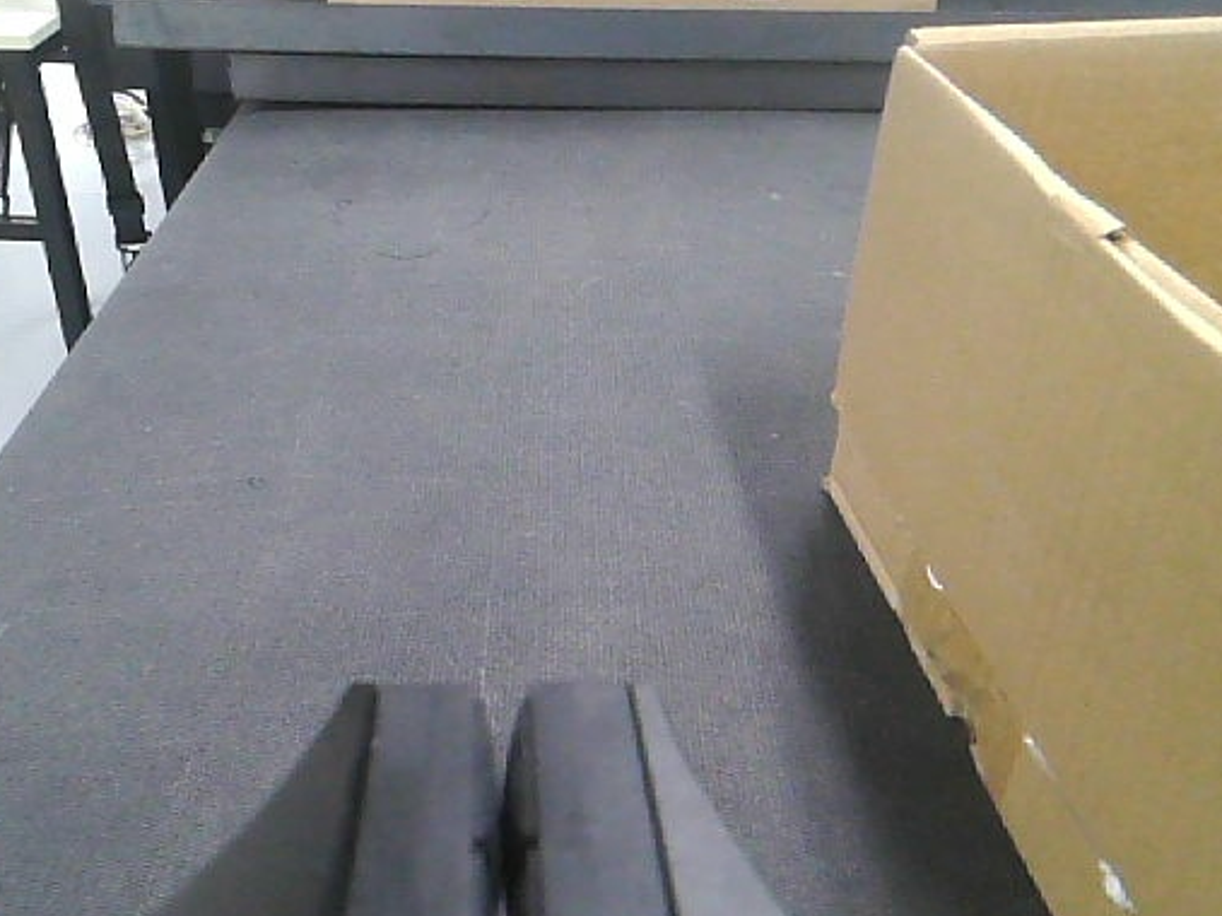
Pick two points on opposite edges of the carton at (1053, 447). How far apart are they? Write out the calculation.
Real size ≈ 31.0 cm
Edge pixels: (1053, 27), (1053, 909)
Size in the image = 909 − 27 = 882 px
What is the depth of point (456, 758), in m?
0.089
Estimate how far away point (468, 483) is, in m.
0.552
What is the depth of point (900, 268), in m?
0.441
